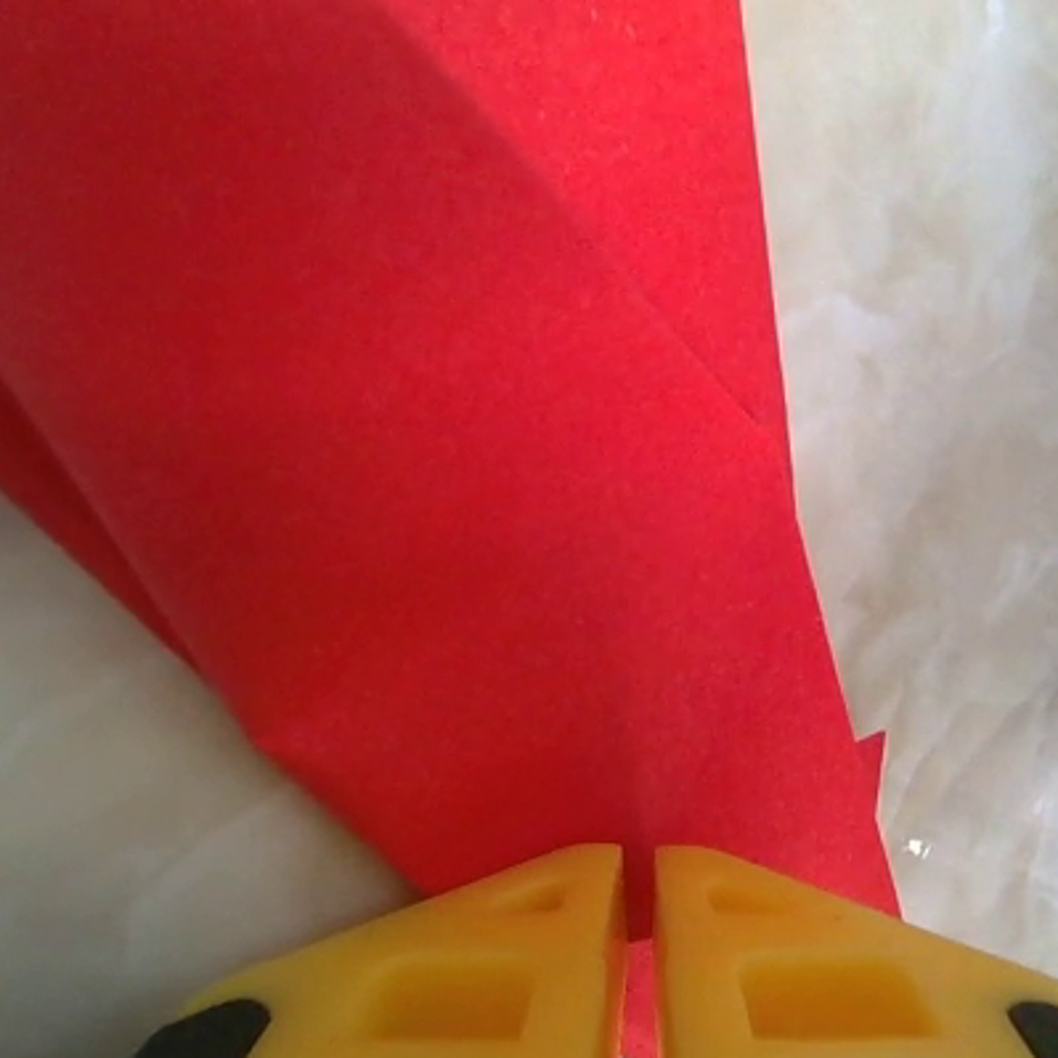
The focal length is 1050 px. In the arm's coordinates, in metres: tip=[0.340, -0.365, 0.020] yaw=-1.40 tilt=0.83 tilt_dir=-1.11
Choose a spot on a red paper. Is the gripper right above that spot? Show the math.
Red paper: pixel (295, 213)
Where the gripper would land: (609, 876)
Gap right in the picture ≈ -0.027 m
Gap up in the picture ≈ 0.059 m
Picture right, in the arm's axes = (cos(yaw), sin(yaw)) = (cos(-1.40), sin(-1.40)) = (0.170, -0.985)
Picture up, in the arm's axes = (-sin(yaw), cos(yaw)) = (0.985, 0.170)
Move = gap right × picture right + gap up × picture up = -0.027 × (0.170, -0.985) + 0.059 × (0.985, 0.170) = (0.054, 0.037) m
Target = tip + move = (0.340, -0.365) + (0.054, 0.037) = (0.394, -0.328) m
Length of the move = √(0.054² + 0.037²) = 0.065 m
Lined up (within 0.02 m)? 0.065 ≥ 0.02, so no
